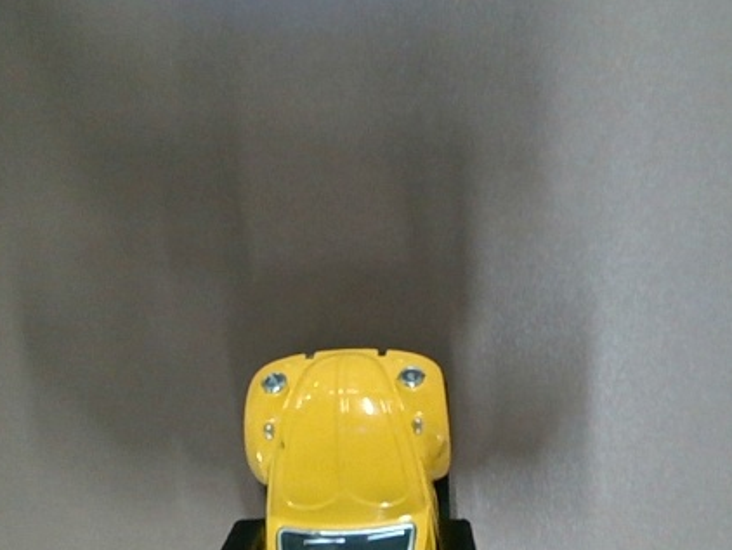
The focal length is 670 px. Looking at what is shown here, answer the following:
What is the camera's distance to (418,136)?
15.7cm

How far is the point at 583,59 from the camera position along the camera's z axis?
0.497ft

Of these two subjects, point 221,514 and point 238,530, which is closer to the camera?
point 238,530

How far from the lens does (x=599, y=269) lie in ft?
0.513

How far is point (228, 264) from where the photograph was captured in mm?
165

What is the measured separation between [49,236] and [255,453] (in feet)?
0.251

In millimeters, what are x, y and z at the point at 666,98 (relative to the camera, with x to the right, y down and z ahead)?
(68, -40, 151)

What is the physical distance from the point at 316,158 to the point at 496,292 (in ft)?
0.174

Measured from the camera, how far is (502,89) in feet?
0.505

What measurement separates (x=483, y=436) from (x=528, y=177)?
6.4 cm

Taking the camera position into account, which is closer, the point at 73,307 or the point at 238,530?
the point at 238,530

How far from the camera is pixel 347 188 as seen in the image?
160 mm

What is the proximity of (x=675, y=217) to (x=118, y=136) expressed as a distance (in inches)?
5.22

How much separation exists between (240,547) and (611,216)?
0.365 ft

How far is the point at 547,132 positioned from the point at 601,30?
2.5cm

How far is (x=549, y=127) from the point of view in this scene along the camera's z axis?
0.154 meters

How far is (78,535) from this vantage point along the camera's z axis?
177mm

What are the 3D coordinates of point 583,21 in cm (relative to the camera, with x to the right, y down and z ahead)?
(4.9, -5.7, 15.0)

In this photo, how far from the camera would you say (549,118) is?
0.154 meters

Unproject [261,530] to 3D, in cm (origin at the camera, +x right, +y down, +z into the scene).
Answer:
(-2.4, 5.8, 15.1)
